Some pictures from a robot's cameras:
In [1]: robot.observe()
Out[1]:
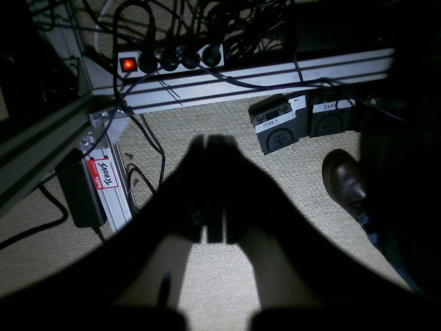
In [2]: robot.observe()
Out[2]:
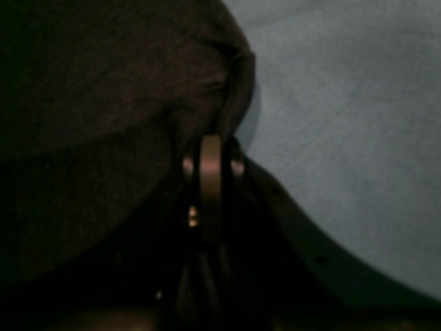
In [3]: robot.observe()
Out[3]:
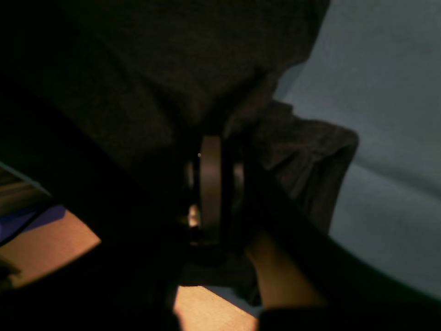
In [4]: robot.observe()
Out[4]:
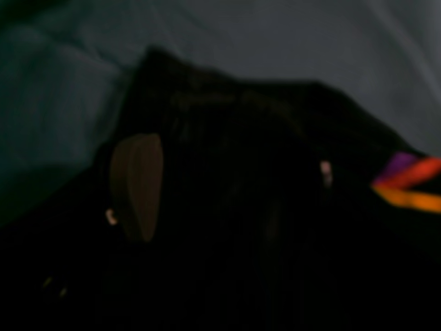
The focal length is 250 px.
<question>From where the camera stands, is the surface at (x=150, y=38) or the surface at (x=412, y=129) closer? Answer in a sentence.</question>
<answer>The surface at (x=412, y=129) is the nearer one.</answer>
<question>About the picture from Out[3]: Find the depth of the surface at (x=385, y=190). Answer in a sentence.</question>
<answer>That's 20.1 cm.</answer>
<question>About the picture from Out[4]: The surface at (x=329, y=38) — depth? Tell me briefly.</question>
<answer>18.1 cm, roughly.</answer>
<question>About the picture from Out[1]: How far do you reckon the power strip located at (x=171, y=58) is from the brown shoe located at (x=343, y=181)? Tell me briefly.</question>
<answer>Straight line: 54.8 cm.</answer>
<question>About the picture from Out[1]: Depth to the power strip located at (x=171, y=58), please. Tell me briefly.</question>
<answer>48.4 cm from the camera.</answer>
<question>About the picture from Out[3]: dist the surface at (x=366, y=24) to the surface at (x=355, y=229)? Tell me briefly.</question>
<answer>Close to 16.1 cm.</answer>
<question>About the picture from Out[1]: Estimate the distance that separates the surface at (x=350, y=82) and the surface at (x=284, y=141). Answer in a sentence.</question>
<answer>I get 19.2 cm.</answer>
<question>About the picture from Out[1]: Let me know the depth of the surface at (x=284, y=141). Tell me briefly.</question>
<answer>Estimated at 62.9 cm.</answer>
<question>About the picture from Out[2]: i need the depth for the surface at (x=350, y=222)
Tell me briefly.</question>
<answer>Depth: 10.9 cm.</answer>
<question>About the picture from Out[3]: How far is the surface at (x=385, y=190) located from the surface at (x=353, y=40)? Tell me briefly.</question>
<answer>approx 12.0 cm</answer>
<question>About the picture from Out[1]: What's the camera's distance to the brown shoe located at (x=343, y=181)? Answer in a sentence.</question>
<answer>It's roughly 70.1 cm from the lens.</answer>
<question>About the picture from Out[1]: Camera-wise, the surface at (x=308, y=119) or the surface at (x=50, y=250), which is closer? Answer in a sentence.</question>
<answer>The surface at (x=308, y=119) is closest.</answer>
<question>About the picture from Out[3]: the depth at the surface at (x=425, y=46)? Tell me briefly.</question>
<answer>18.4 cm from the camera.</answer>
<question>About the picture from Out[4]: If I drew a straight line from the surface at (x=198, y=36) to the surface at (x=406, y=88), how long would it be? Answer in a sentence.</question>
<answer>It's about 15.4 cm.</answer>
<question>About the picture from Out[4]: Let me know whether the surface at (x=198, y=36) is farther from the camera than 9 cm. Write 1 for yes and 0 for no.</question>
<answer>1</answer>
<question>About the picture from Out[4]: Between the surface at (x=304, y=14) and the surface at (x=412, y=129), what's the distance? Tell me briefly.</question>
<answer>Approximately 11.2 cm.</answer>
